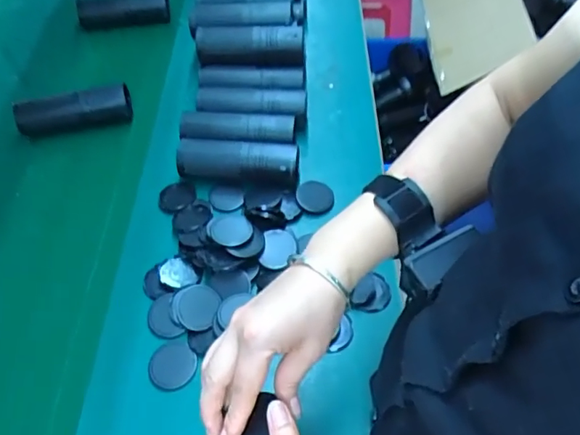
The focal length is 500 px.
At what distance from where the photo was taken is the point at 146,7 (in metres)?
0.986

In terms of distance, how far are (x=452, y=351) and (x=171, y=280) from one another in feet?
1.323

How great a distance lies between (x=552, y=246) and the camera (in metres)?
0.193

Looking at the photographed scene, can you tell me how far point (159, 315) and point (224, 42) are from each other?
42.9 centimetres

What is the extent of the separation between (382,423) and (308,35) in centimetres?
72.7

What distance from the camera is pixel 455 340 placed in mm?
281

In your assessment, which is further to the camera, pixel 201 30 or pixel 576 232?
pixel 201 30

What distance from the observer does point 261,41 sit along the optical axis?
75.7cm

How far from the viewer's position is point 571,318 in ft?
0.579

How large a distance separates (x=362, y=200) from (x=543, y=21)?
1.253 meters

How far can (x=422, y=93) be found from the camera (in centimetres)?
149.6

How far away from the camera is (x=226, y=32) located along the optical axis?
77.3 centimetres

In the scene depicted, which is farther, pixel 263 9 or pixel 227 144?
pixel 263 9

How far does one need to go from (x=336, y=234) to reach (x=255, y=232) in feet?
0.796

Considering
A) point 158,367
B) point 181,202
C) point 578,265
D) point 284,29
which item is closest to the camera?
point 578,265

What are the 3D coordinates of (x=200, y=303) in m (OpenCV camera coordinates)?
(-0.101, 0.097, 0.581)

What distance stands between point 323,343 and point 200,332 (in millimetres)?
256

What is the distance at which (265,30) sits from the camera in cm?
75.7

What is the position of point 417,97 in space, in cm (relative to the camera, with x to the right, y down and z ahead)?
(38.5, -36.1, 148.5)

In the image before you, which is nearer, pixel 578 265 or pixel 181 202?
pixel 578 265

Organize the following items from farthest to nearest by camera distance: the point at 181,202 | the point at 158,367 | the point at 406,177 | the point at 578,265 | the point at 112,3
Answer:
1. the point at 112,3
2. the point at 181,202
3. the point at 158,367
4. the point at 406,177
5. the point at 578,265

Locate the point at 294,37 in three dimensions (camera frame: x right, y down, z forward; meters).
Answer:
(0.007, -0.274, 0.753)

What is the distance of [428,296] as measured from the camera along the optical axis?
35.4 cm
